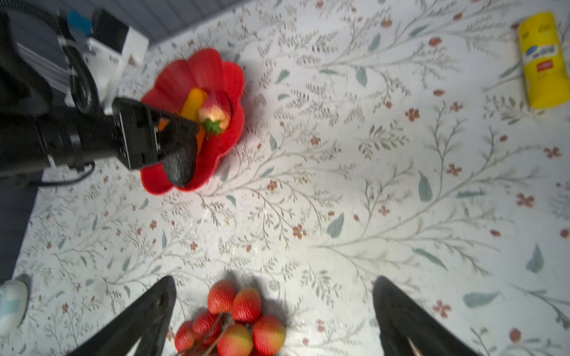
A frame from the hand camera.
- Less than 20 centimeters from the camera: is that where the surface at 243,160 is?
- no
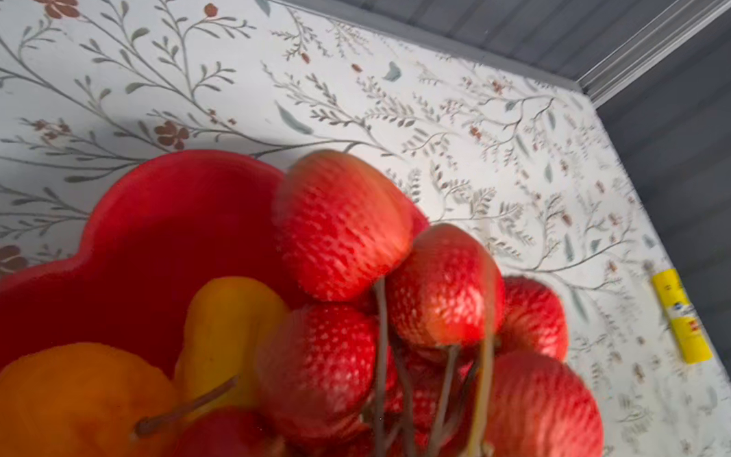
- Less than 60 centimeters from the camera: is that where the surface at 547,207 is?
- yes
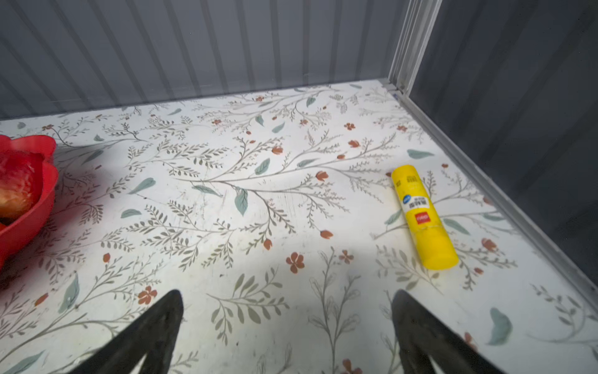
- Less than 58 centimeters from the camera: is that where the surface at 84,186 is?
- yes
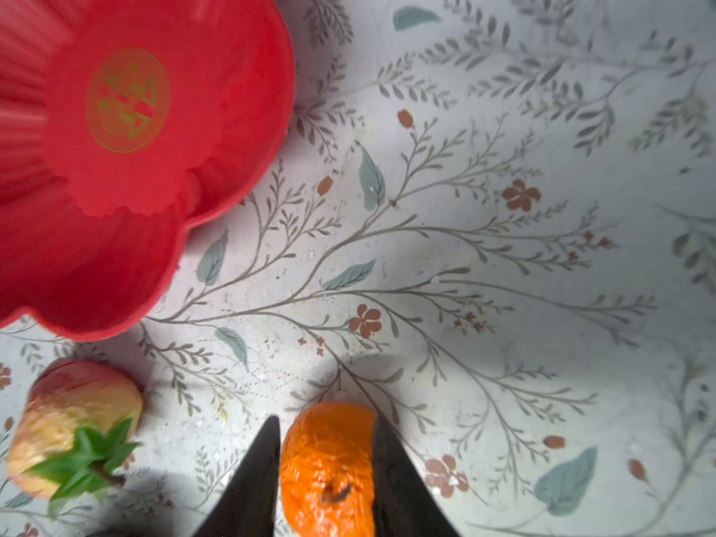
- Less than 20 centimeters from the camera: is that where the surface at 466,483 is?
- yes
